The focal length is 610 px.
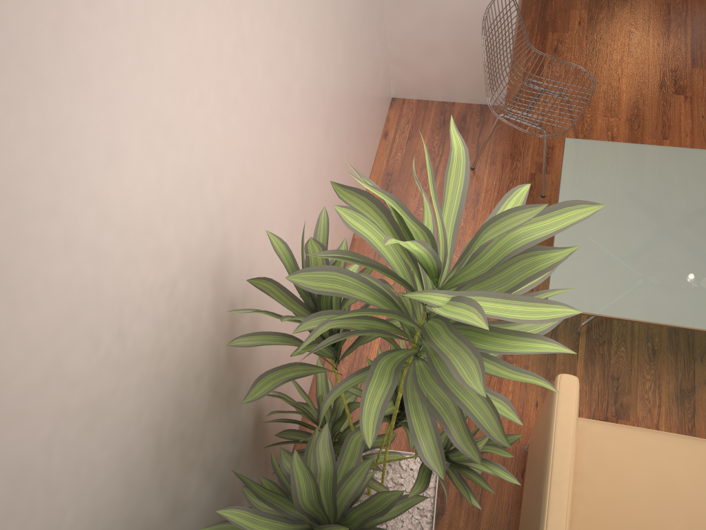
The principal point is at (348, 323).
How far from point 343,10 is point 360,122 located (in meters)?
0.66

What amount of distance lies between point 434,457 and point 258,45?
4.41ft

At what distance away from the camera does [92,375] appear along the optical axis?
4.31 feet

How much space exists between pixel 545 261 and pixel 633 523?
1525 millimetres

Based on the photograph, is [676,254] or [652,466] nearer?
[652,466]

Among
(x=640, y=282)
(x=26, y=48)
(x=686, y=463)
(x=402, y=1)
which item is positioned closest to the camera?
(x=26, y=48)

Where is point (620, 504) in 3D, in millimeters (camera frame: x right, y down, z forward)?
(1002, 666, 2245)

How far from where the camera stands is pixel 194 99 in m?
1.55

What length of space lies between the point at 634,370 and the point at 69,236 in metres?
2.60

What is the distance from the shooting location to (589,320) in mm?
2956

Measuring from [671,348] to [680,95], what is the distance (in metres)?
1.71

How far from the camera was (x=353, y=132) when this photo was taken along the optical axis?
123 inches

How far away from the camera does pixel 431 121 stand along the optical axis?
3.80 metres

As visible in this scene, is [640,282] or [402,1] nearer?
[640,282]

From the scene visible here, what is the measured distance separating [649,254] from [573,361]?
648 mm

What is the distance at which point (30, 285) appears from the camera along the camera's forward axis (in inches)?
43.1

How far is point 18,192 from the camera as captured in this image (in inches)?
40.8

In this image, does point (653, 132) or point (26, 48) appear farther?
point (653, 132)

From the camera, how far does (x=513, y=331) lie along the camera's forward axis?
3.86ft

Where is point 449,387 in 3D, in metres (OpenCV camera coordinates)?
(0.21, 0.13, 1.26)

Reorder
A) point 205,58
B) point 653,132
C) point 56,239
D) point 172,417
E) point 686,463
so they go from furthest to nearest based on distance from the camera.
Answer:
point 653,132 > point 686,463 > point 172,417 > point 205,58 > point 56,239

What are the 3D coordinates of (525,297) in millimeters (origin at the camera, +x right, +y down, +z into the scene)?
(335, -51, 1150)

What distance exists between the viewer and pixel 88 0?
3.70 ft
